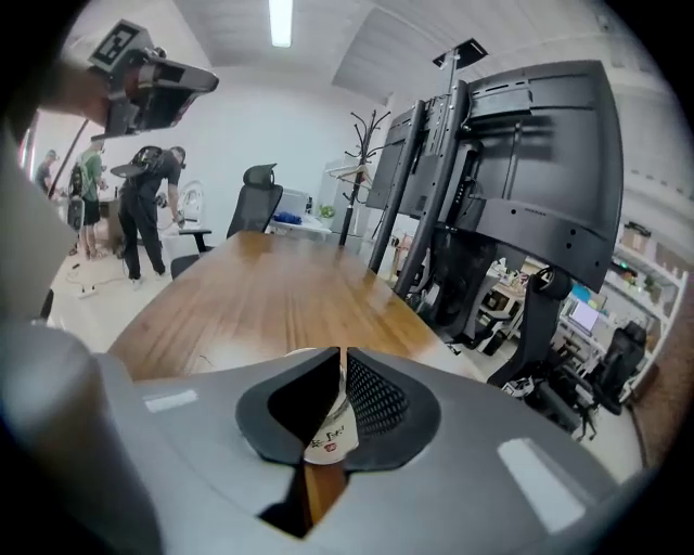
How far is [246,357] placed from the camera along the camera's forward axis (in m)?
0.185

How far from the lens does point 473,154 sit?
0.378 meters

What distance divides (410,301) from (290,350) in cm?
50.0

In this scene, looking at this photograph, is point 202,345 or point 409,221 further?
point 409,221

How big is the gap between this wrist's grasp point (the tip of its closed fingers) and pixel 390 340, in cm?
22.4

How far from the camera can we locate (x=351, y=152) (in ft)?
6.591

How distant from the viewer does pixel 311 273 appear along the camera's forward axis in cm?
49.1

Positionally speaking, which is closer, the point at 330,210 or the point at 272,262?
the point at 272,262

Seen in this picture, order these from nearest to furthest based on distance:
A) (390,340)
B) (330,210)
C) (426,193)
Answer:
(390,340) → (426,193) → (330,210)

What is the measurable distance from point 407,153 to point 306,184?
1837 mm

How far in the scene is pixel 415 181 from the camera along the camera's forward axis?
60.5 centimetres

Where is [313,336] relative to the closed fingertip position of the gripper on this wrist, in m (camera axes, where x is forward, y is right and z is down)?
(0.154, -0.049, 0.054)

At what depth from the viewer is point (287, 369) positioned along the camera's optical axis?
73 mm

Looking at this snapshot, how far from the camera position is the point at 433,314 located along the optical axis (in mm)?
929

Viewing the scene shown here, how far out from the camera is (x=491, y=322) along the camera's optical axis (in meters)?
0.769

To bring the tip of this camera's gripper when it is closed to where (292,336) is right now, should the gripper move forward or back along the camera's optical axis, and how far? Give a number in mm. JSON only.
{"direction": "forward", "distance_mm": 140}

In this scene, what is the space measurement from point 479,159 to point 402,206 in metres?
0.360

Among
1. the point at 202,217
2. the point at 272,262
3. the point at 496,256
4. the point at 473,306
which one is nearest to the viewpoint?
the point at 272,262

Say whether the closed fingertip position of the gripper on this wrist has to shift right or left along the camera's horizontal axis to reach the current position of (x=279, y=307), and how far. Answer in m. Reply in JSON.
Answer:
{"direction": "left", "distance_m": 0.128}

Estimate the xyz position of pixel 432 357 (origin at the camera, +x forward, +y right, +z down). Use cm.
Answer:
(27.1, 16.2, 16.2)

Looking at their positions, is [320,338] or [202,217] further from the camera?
[202,217]

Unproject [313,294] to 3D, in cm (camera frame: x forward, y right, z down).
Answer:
(38.6, -8.0, 5.2)

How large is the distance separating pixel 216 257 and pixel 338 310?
1.326ft

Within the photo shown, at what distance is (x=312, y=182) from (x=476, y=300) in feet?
7.280

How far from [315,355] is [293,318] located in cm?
21.5

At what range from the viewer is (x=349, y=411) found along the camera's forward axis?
158 millimetres

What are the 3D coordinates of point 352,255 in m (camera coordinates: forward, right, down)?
(0.832, 0.029, -0.090)
